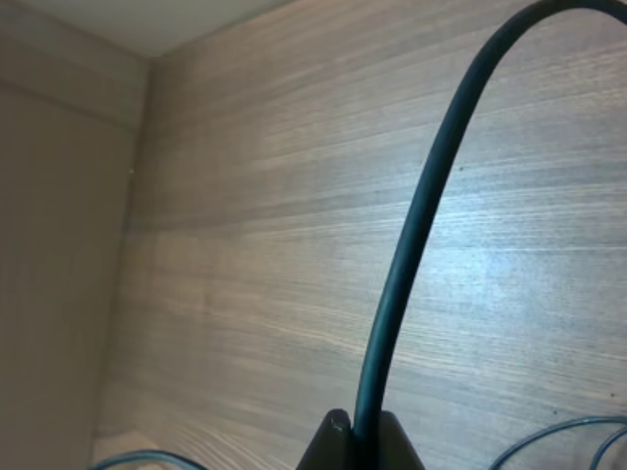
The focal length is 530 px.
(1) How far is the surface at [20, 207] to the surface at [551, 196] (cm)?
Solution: about 69.0 cm
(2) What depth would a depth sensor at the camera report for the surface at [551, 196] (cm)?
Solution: about 35.8 cm
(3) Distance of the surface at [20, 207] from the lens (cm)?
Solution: about 75.2 cm
